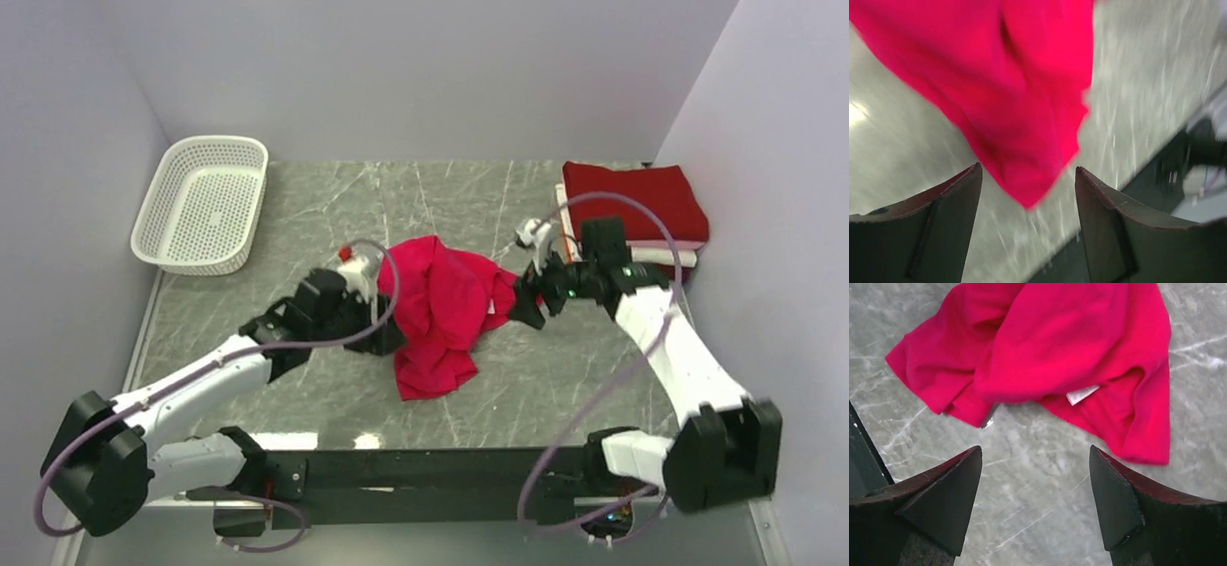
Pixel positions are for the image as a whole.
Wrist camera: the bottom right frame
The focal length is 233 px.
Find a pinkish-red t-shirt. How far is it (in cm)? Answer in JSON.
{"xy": [1056, 342], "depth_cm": 23.6}
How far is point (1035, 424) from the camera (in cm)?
29.6
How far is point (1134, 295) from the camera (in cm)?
25.2
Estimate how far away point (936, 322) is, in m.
0.271
